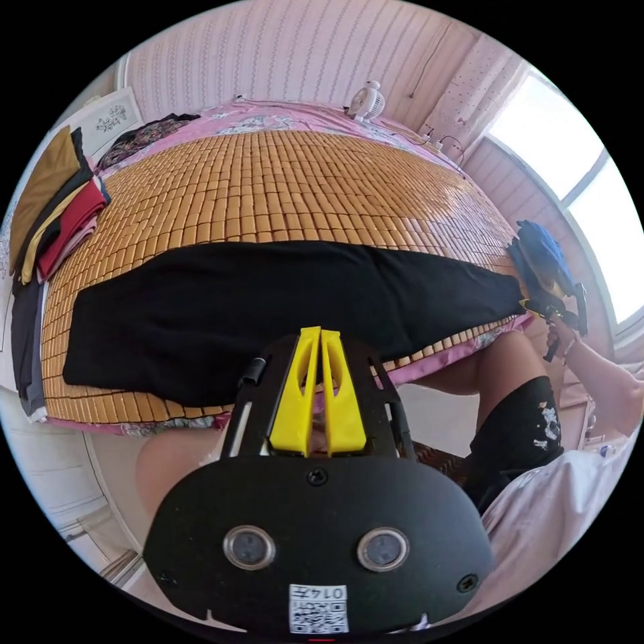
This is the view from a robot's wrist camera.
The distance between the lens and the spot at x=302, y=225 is 35cm.
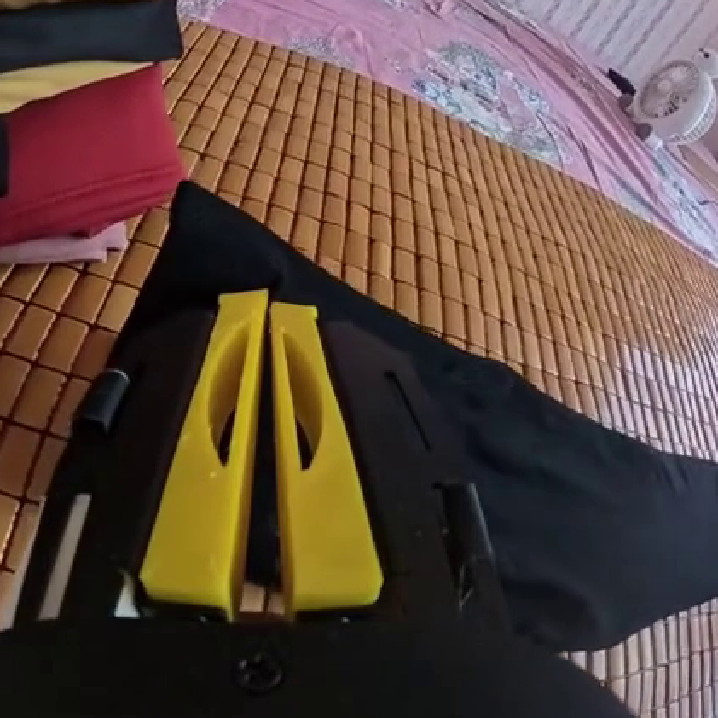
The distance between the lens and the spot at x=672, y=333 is 77cm.
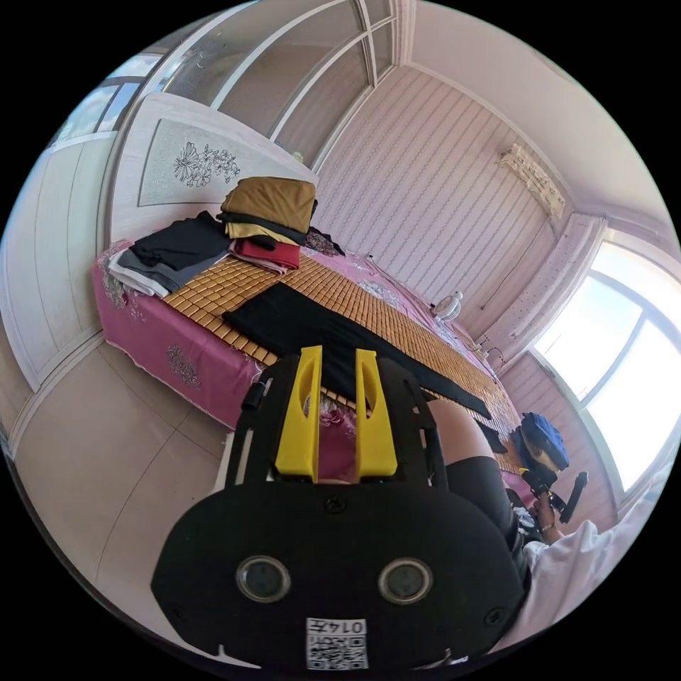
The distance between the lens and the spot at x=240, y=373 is 45cm.
